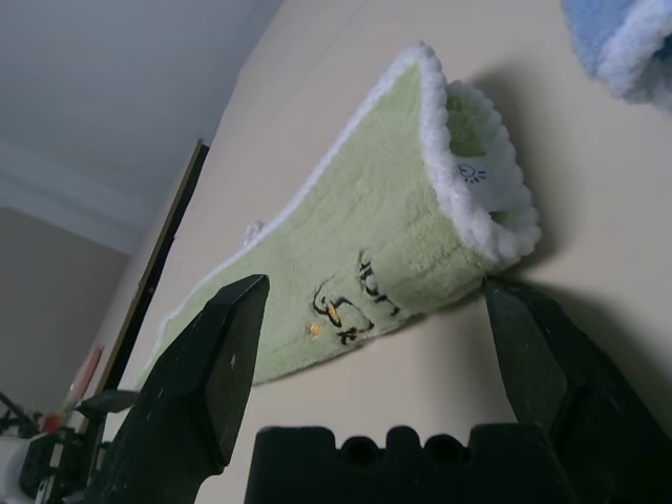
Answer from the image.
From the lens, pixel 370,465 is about 6.5 centimetres away.
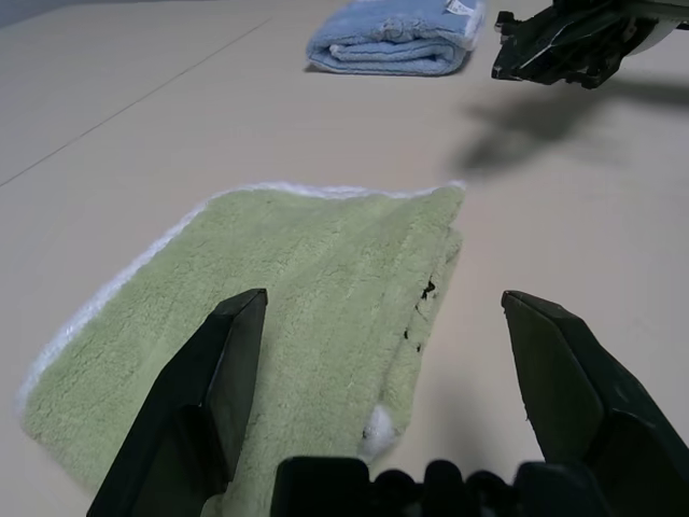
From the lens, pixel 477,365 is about 18.8 centimetres away.
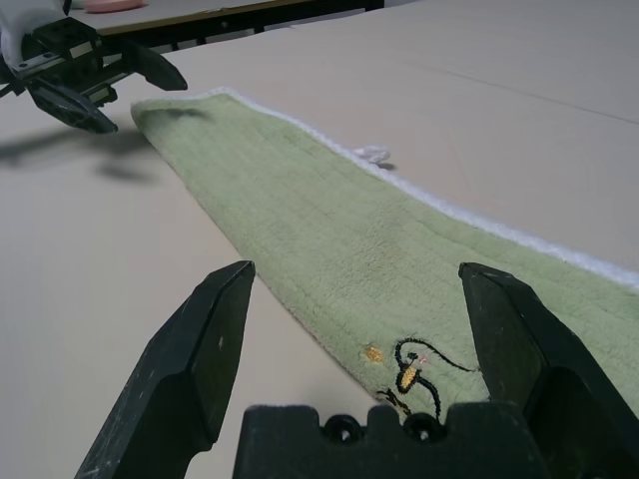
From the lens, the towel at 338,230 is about 24.1 centimetres away.
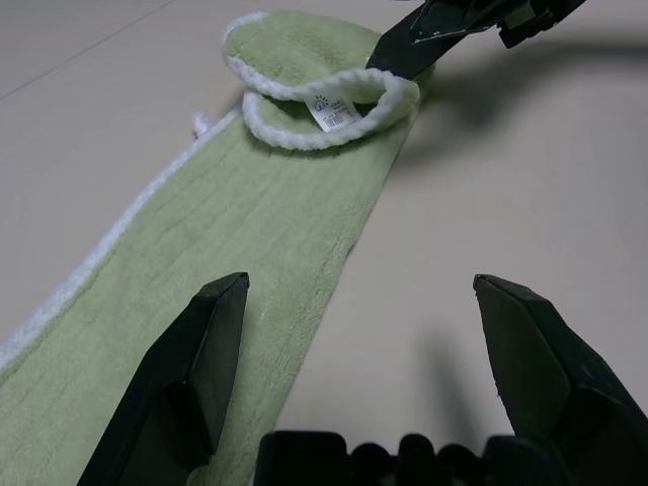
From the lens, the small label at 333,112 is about 24.3 centimetres away.
